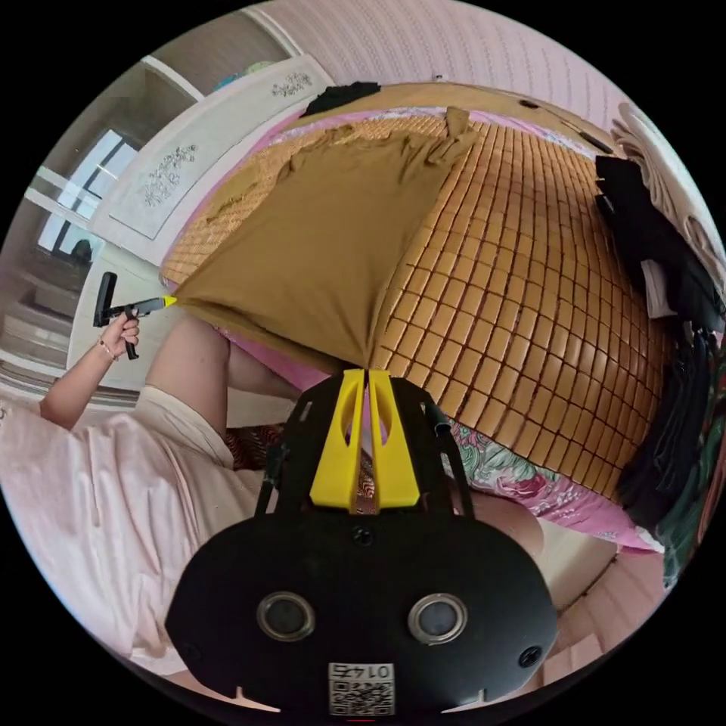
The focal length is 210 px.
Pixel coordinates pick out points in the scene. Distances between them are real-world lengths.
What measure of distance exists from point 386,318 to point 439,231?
145 millimetres

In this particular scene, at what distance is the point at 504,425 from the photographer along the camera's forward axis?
0.18 meters

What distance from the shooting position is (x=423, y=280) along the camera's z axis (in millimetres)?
231

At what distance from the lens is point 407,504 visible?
57 mm

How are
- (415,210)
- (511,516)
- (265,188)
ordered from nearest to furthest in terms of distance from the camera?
(511,516)
(415,210)
(265,188)

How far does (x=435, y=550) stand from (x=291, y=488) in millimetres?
46

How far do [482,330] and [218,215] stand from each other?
31.49 inches

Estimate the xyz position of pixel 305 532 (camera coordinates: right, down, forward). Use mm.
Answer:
(-15, 42, 45)

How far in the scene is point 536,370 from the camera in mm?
179

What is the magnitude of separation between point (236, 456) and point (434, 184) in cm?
55.4

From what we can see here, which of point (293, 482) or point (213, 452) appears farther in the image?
point (213, 452)

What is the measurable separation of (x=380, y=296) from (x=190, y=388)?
0.35 meters

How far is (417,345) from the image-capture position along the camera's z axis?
0.728 feet

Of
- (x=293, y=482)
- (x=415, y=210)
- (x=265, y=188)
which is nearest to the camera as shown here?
(x=293, y=482)

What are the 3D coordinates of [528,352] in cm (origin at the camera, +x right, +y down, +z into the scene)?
(17.3, -1.9, 18.5)

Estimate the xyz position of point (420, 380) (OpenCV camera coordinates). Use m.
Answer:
(0.058, 0.010, 0.215)

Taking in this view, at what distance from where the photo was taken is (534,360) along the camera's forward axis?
0.18m

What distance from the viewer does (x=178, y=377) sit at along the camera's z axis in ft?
0.96

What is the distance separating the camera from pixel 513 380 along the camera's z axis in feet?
0.61

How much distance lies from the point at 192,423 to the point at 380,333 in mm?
319

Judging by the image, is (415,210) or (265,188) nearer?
(415,210)

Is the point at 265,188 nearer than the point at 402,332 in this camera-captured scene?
No

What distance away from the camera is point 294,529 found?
0.148 feet
